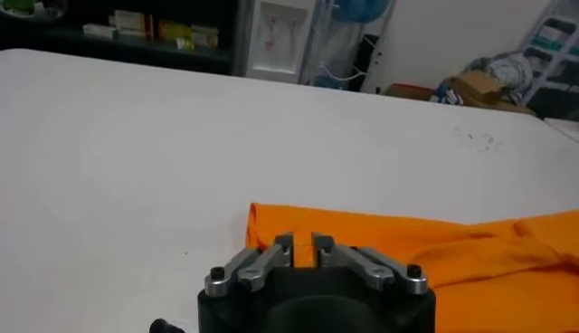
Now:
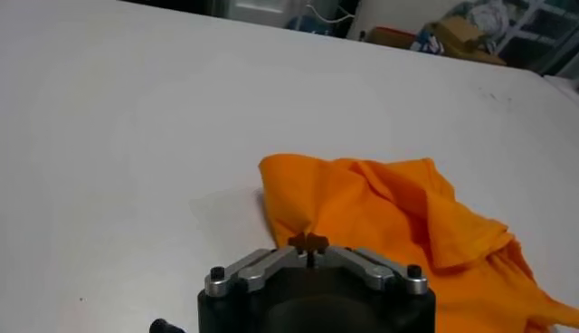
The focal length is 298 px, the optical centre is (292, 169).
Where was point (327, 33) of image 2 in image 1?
[341, 88]
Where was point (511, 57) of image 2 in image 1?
[541, 107]
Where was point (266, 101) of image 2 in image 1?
[206, 136]
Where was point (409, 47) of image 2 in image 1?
[426, 100]
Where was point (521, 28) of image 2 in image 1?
[548, 79]
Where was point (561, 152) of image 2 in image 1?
[542, 191]
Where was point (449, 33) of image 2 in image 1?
[467, 86]
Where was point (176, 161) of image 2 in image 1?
[95, 180]
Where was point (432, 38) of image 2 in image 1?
[450, 91]
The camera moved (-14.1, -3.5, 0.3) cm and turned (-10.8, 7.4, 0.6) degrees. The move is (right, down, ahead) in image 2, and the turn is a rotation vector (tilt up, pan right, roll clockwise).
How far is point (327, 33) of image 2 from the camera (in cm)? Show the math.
Match in image 1: (341, 88)
Lens distortion: small
Corrected for the turn = (341, 88) rotated by (10.8, -7.4, -0.6) degrees = (303, 25)
Parallax in x = 303 - 327 = -24 px
Pixels from centre = 303 - 292 = 11 px
Depth = (focal length * move right - pixels from centre * move ahead) / parallax = (298 * (-14.1) - 11 * 0.3) / (-24) = (-4201.8 - 3.3) / (-24) = -4205.1 / (-24) = 175.2 cm
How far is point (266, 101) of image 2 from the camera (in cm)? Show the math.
Match in image 1: (206, 136)
Lens distortion: small
Corrected for the turn = (206, 136) rotated by (10.8, -7.4, -0.6) degrees = (157, 75)
Parallax in x = 157 - 266 = -109 px
Pixels from centre = 157 - 292 = -135 px
Depth = (focal length * move right - pixels from centre * move ahead) / parallax = (298 * (-14.1) - (-135) * 0.3) / (-109) = (-4201.8 - (-40.5)) / (-109) = -4161.3 / (-109) = 38.2 cm
